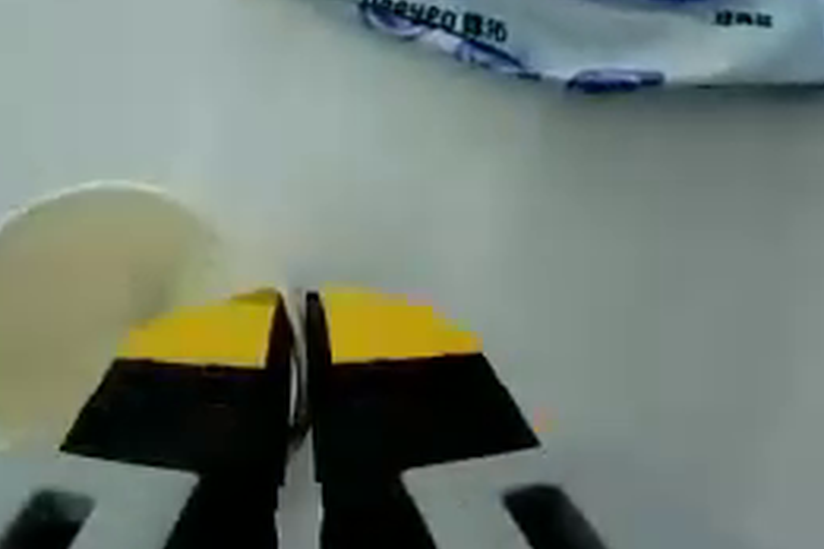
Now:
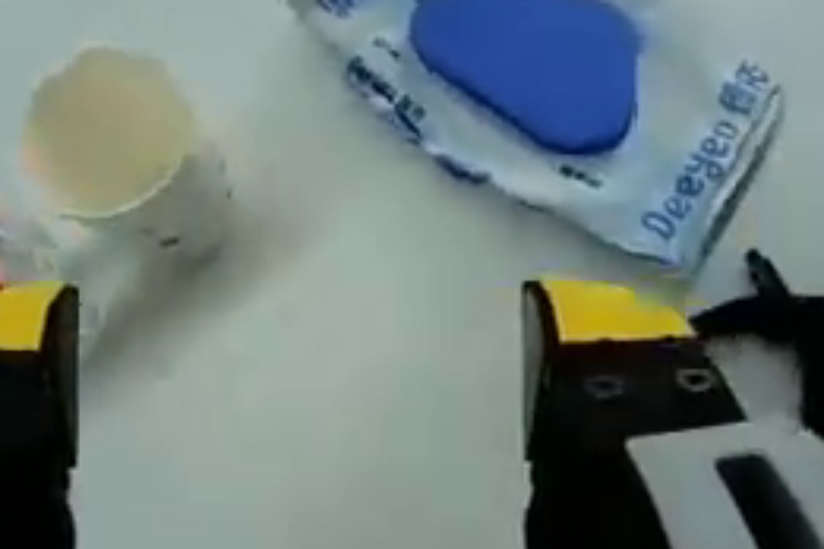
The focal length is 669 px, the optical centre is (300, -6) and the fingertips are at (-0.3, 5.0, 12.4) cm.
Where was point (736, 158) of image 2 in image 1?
out of view
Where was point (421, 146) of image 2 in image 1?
[532, 76]
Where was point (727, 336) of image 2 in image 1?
out of view
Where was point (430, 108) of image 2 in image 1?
[509, 16]
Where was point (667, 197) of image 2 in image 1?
out of view
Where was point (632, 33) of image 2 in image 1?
out of view
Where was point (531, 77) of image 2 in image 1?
out of view
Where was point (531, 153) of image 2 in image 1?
[668, 15]
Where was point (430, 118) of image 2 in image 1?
[516, 29]
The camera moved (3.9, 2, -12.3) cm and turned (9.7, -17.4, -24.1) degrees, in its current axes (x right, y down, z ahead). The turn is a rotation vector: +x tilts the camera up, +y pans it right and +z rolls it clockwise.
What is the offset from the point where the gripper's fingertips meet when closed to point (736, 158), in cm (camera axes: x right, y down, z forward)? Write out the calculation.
Match in image 1: out of view, so can't triangulate
Depth by eye: about 21.0 cm
Right of the camera: about 16.7 cm
Down from the camera: about 6.3 cm
Offset = (right, down, depth) - fingertips = (16.7, 6.3, 21.0) - (-0.3, 5.0, 12.4) = (17.0, 1.3, 8.6) cm
Between the fingers? no
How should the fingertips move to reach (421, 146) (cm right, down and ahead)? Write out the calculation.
Match in image 1: (532, 76)
Lens distortion: small
With the camera's turn undone = (532, 76) rotated by (-9.7, 17.4, 24.1) degrees = (712, 374)
Disparity in x = 712 - 421 = 291 px
Pixels from centre = 712 - 300 = 412 px
Depth = (focal length * move right - pixels from centre * move ahead) / disparity = (669 * 3.9 - 412 * (-12.3)) / 291 = (2609.1 - (-5067.6)) / 291 = 7676.7 / 291 = 26.4 cm
Right of the camera: about 4.9 cm
Down from the camera: about 6.2 cm
Offset = (right, down, depth) - fingertips = (4.9, 6.2, 26.4) - (-0.3, 5.0, 12.4) = (5.2, 1.2, 14.0) cm
Between the fingers? no
